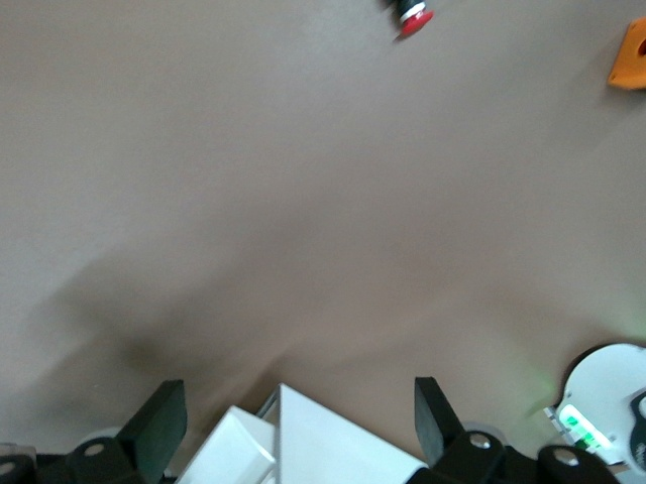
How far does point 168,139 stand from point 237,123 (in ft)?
0.27

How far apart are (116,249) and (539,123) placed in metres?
0.56

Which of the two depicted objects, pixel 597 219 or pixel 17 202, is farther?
pixel 597 219

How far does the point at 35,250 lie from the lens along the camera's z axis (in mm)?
477

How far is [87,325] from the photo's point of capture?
509mm

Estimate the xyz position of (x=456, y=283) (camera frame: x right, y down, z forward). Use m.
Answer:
(0.183, 0.056, 0.545)

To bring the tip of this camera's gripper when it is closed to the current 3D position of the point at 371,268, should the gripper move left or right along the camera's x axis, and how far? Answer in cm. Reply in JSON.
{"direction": "right", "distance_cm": 7.3}

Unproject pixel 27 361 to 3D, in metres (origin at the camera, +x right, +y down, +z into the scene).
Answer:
(-0.397, 0.157, 0.515)

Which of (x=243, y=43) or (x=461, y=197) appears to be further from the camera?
(x=461, y=197)

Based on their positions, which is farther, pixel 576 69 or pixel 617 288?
pixel 617 288

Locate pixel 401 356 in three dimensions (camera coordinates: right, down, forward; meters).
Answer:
(0.110, 0.165, 0.568)

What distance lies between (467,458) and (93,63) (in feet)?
1.67

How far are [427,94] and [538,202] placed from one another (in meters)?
0.21

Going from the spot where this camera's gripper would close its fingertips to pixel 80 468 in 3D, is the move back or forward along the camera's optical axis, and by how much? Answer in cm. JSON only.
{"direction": "back", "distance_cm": 6.7}

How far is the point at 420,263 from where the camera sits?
531 mm

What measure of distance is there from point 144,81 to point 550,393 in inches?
28.61

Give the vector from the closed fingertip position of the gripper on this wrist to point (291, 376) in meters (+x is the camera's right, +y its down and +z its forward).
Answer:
(-0.038, 0.131, 0.396)

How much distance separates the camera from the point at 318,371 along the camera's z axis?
562 mm

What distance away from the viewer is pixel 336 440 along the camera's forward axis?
519mm

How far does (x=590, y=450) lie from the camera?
1.819 ft

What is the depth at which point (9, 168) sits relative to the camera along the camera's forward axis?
448 mm

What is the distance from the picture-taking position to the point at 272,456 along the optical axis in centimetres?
46.2

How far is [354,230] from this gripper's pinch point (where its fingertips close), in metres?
0.36

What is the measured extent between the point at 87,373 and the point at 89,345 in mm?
44

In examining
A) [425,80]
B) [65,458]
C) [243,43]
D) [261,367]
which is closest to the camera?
[65,458]

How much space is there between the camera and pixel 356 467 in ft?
1.61

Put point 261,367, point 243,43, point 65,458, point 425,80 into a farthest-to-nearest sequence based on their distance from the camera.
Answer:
point 261,367 → point 425,80 → point 243,43 → point 65,458
